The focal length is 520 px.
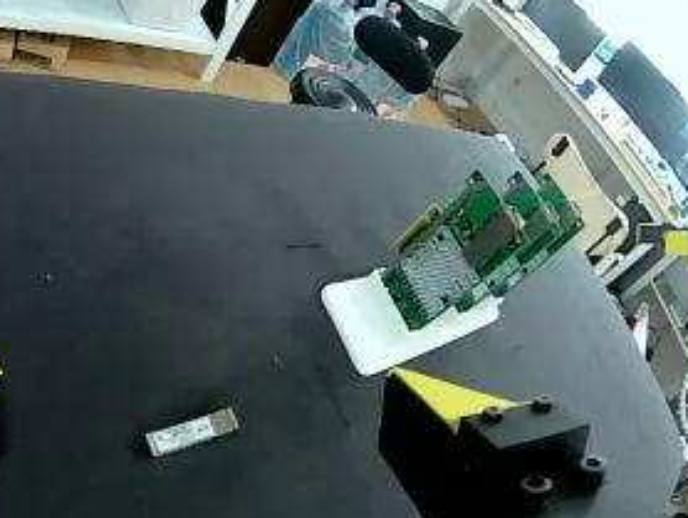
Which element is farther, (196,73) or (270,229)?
(196,73)

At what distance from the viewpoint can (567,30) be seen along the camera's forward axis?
2966 millimetres

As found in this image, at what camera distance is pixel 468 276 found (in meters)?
0.364

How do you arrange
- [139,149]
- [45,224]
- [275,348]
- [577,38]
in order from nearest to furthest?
[45,224]
[275,348]
[139,149]
[577,38]

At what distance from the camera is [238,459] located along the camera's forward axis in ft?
0.960

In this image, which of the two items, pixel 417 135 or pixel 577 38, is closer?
pixel 417 135

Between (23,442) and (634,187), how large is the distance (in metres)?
2.691

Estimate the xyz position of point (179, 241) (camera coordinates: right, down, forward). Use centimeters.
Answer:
(-11.7, -1.2, 35.8)

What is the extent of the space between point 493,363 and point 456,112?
9.594ft

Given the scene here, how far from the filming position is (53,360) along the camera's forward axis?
251 millimetres

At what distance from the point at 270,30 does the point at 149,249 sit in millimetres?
1904

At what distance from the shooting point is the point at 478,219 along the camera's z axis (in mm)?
357

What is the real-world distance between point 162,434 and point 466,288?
0.732 ft

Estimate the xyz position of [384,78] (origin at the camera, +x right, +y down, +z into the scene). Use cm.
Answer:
(19.3, -73.3, 207.8)

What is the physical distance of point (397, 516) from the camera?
0.338 m

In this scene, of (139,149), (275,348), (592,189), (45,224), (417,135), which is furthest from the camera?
(592,189)

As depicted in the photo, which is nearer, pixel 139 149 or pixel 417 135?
pixel 139 149

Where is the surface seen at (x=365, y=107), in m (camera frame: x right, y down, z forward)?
(0.077, -0.466, 1.593)

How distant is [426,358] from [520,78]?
324.3cm

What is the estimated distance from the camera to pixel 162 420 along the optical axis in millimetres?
276

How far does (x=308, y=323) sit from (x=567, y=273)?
54.8cm

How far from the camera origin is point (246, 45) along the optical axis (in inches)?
79.04

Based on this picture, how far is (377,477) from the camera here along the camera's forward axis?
34.7 centimetres
